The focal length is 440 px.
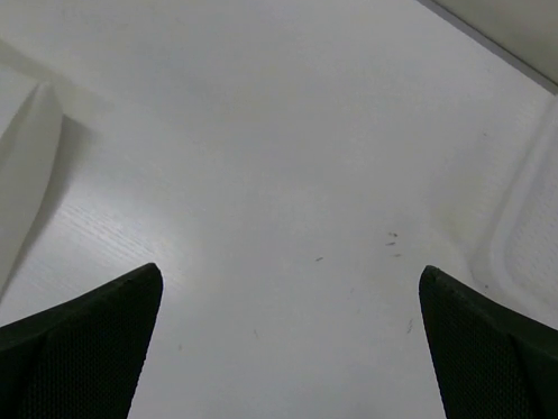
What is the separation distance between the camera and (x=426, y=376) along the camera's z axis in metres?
0.439

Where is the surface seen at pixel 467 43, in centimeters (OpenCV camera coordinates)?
(24.0, -21.2, 54.8)

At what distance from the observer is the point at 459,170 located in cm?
50.2

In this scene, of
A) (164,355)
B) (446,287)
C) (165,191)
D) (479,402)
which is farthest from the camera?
(165,191)

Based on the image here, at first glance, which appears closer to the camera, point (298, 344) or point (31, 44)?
point (298, 344)

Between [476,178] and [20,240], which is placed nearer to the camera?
[20,240]

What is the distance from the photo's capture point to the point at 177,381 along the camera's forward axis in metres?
0.411

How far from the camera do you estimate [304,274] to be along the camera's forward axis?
45.0 cm

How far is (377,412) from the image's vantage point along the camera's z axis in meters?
0.425

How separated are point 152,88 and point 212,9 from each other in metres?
0.121

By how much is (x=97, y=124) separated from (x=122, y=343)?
1.279 ft

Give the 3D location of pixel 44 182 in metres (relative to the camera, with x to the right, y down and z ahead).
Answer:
(-0.224, -0.026, 0.433)

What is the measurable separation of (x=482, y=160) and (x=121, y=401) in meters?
0.494

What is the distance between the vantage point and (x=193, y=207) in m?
0.453

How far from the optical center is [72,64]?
474 mm

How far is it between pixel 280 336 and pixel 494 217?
278 millimetres

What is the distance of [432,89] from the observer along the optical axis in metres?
0.525

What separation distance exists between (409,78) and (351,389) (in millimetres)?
360

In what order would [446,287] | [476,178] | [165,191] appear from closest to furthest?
[446,287]
[165,191]
[476,178]

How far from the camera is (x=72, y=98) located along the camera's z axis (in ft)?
1.525

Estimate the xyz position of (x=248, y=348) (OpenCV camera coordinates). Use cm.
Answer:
(-2.9, 13.5, 42.6)

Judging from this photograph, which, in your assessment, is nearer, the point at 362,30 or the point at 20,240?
the point at 20,240

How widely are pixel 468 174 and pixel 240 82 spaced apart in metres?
0.282
